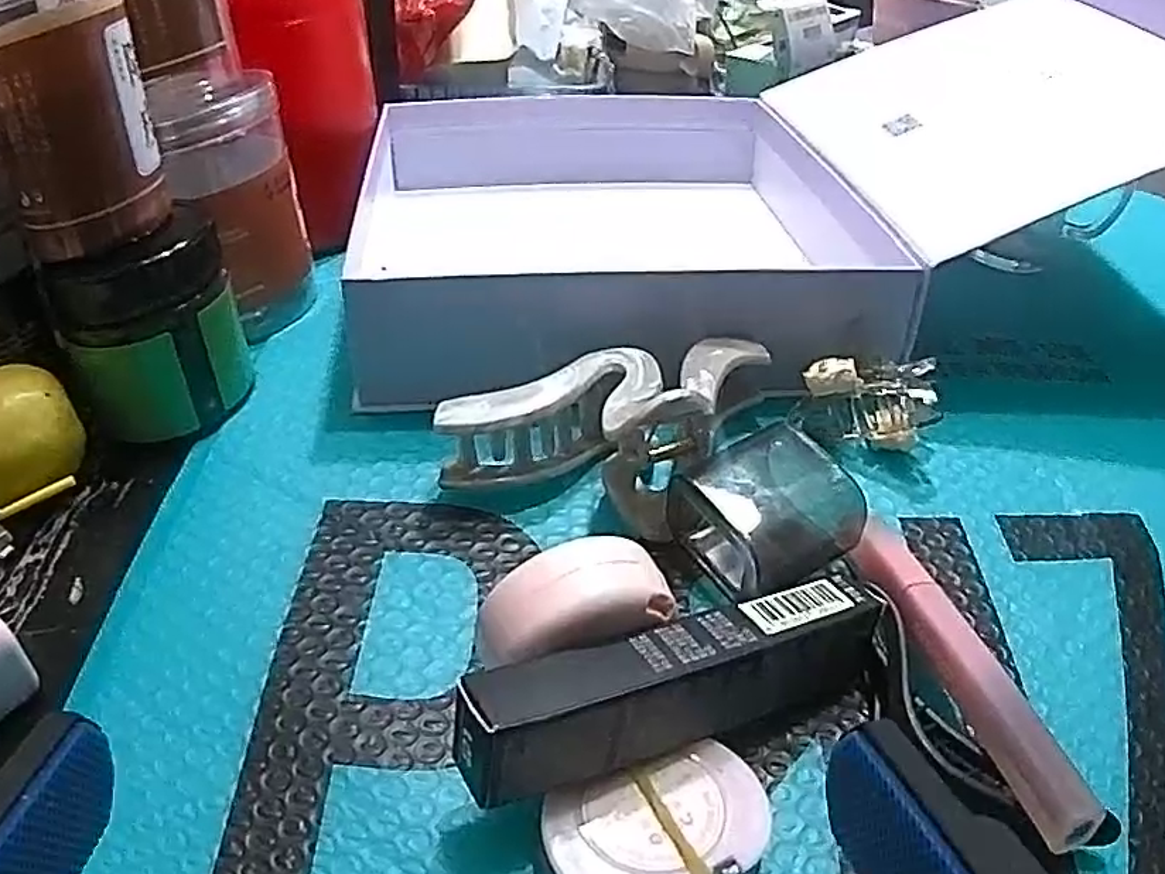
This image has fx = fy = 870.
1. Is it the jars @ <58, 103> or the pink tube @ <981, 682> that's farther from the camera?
The jars
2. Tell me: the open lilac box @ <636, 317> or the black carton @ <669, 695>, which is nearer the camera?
The black carton
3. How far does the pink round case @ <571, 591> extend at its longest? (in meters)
0.046 m
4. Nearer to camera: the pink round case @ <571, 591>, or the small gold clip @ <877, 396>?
The pink round case
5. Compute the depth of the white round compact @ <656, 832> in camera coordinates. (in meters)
0.184 m
